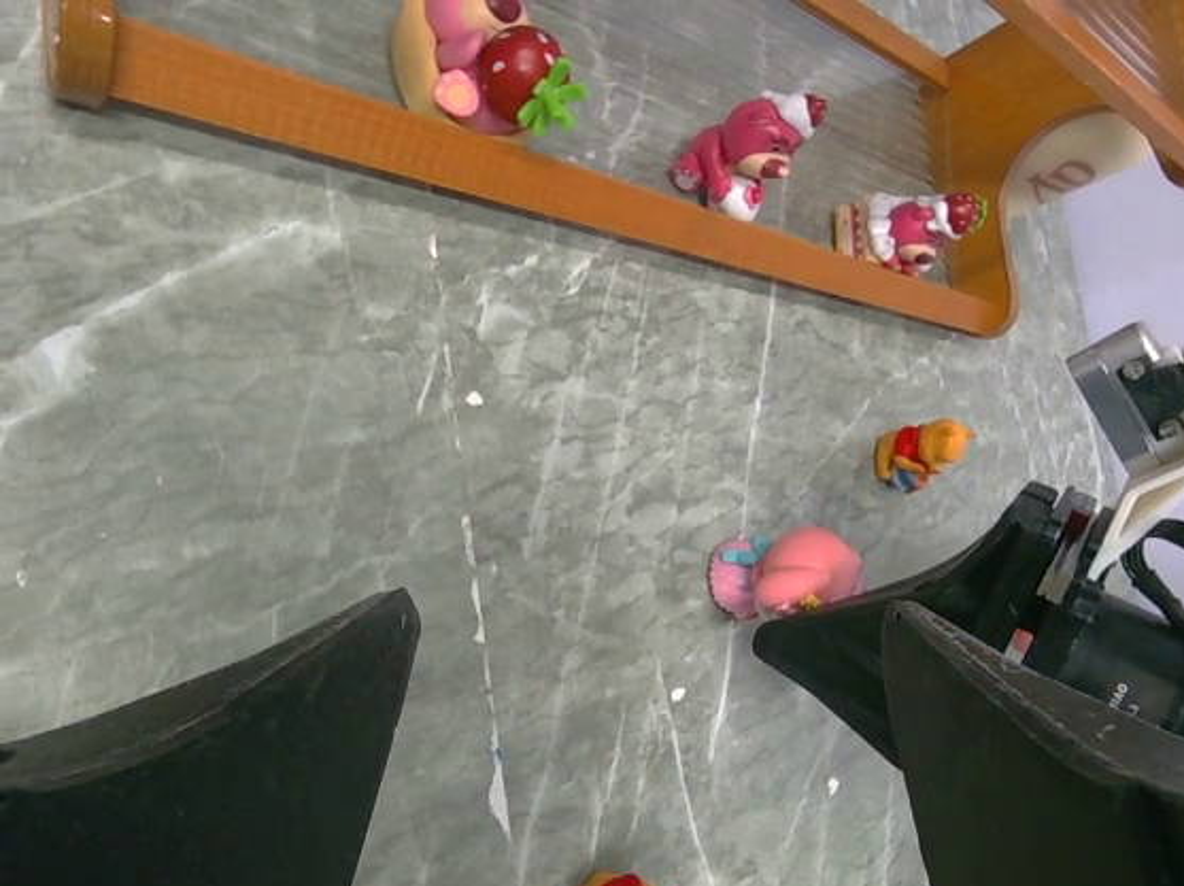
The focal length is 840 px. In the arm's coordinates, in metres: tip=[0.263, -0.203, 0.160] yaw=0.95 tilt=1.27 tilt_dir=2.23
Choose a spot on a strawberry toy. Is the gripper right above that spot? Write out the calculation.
Strawberry toy: pixel (521, 64)
Spot straight below the gripper: (335, 665)
Error right in the picture ≈ 0.013 m
Error up in the picture ≈ 0.190 m
Picture right, in the arm's axes = (cos(yaw), sin(yaw)) = (cos(0.95), sin(0.95)) = (0.582, 0.813)
Picture up, in the arm's axes = (-sin(yaw), cos(yaw)) = (-0.813, 0.582)
Move = error right × picture right + error up × picture up = 0.013 × (0.582, 0.813) + 0.190 × (-0.813, 0.582) = (-0.147, 0.121) m
Goal = tip + move = (0.263, -0.203) + (-0.147, 0.121) = (0.116, -0.082) m
Length of the move = √((-0.147)² + 0.121²) = 0.190 m
Lined up (within 0.02 m)? 0.190 ≥ 0.02, so no
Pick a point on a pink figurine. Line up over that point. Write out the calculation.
Pink figurine: pixel (753, 147)
Spot straight below the gripper: (335, 665)
Error right in the picture ≈ 0.129 m
Error up in the picture ≈ 0.226 m
Picture right, in the arm's axes = (cos(yaw), sin(yaw)) = (cos(0.95), sin(0.95)) = (0.582, 0.813)
Picture up, in the arm's axes = (-sin(yaw), cos(yaw)) = (-0.813, 0.582)
Move = error right × picture right + error up × picture up = 0.129 × (0.582, 0.813) + 0.226 × (-0.813, 0.582) = (-0.109, 0.236) m
Goal = tip + move = (0.263, -0.203) + (-0.109, 0.236) = (0.154, 0.033) m
Length of the move = √((-0.109)² + 0.236²) = 0.260 m
Lined up before moving (within 0.02 m)? 0.260 ≥ 0.02, so no
